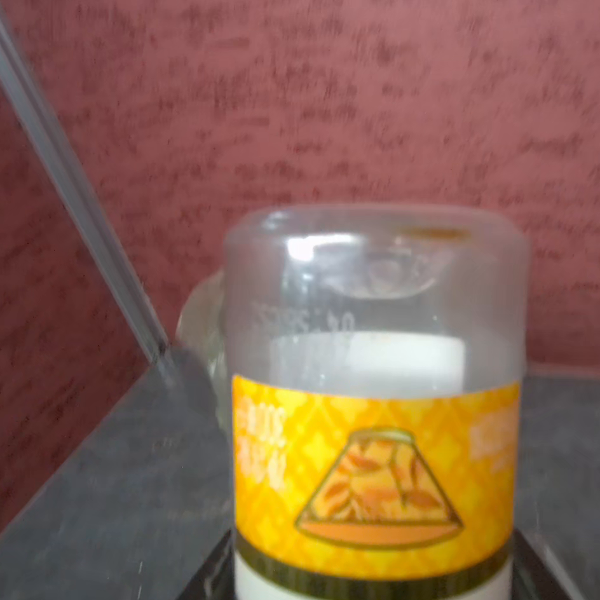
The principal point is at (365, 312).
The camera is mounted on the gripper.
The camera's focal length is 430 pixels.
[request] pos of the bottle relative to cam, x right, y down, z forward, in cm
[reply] (0.4, 3.6, 5.9)
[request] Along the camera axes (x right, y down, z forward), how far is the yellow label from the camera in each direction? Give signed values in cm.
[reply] (0.1, 2.3, 5.9)
